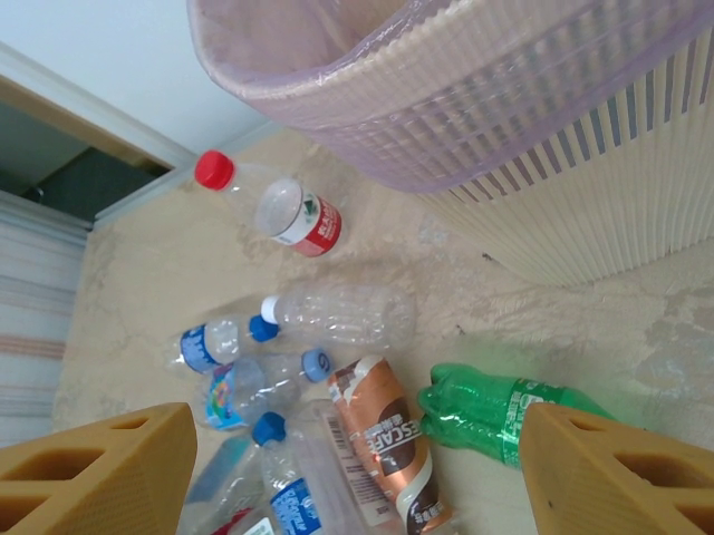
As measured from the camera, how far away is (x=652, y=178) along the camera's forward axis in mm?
189

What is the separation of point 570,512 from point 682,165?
173mm

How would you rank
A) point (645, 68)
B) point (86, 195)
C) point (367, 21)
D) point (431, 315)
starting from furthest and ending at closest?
point (86, 195)
point (431, 315)
point (367, 21)
point (645, 68)

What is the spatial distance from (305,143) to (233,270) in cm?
19.3

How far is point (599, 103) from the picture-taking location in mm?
128

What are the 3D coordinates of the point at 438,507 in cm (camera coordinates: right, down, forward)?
(6.3, 18.1, 32.4)

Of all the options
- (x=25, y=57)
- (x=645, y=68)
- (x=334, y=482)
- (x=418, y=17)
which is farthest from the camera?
(x=25, y=57)

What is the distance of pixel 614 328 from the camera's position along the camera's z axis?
1.045ft

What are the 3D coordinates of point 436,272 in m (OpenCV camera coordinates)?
(0.077, 0.007, 0.414)

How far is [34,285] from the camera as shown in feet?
2.741

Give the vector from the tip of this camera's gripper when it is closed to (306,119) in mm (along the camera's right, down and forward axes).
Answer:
(-14, -75, 32)

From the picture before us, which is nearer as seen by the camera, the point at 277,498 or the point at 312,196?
the point at 277,498

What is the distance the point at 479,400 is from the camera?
0.306 m

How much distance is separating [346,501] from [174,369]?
0.285 m

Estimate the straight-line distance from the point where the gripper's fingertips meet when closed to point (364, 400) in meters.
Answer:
0.266

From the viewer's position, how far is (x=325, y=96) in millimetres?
112

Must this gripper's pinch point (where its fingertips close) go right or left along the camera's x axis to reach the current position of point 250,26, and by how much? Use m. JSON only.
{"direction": "left", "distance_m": 0.043}

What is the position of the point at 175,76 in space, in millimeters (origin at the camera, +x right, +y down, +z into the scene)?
(-270, -286, 661)

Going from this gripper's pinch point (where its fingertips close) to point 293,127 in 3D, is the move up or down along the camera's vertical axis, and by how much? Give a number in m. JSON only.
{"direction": "up", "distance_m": 0.076}

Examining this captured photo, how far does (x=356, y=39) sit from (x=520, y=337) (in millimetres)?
254

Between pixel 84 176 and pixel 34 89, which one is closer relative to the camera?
pixel 34 89

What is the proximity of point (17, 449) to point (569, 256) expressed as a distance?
273 millimetres

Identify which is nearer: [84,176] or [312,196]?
[312,196]

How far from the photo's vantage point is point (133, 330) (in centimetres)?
68.0

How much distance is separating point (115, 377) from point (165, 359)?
8.10 inches

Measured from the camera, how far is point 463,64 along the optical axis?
0.102 m

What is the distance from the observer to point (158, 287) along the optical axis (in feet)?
2.216
